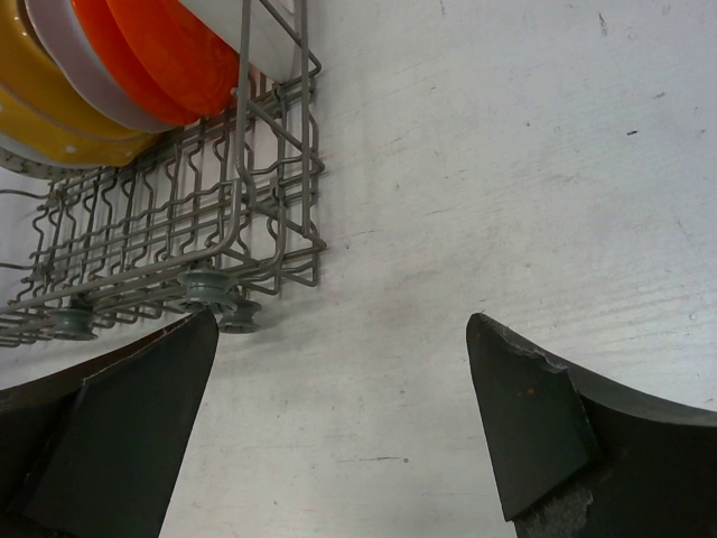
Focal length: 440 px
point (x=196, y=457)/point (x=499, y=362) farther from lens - Point (x=196, y=457)
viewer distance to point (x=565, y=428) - 8 centimetres
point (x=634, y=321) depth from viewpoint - 20 centimetres
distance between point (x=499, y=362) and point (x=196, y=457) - 26 centimetres
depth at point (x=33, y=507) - 7 centimetres
